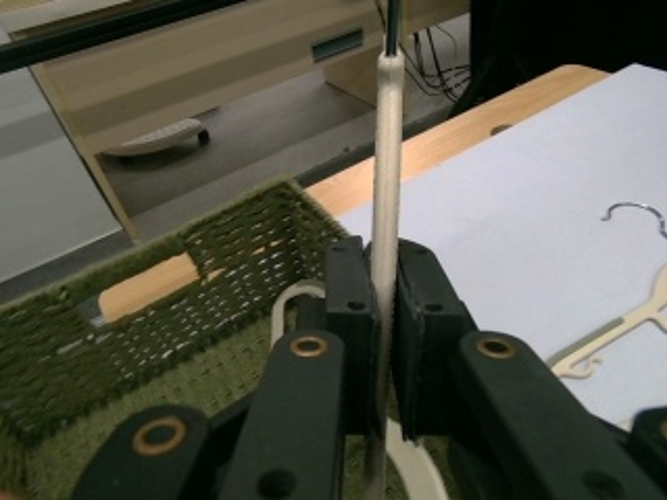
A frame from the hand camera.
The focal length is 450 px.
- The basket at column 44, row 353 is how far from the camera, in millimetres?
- 306 mm
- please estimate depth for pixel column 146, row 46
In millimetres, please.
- 1240 mm
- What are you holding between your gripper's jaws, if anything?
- A beige hanger
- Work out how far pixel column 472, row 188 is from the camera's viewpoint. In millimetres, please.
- 503 mm
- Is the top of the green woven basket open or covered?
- The top of the basket is open.
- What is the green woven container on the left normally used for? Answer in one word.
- Storage
